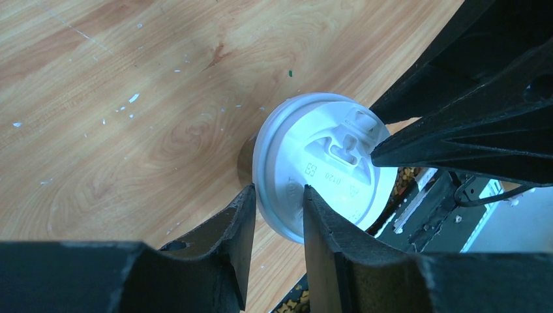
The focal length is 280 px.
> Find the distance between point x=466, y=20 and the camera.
The depth of point x=466, y=20 is 5 in.
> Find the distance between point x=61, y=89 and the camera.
The depth of point x=61, y=89 is 7 in.
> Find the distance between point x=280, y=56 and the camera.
The depth of point x=280, y=56 is 10 in.
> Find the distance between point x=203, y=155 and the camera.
The depth of point x=203, y=155 is 9 in.
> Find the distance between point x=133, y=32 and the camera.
The depth of point x=133, y=32 is 8 in.
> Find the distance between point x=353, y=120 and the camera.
The depth of point x=353, y=120 is 6 in.
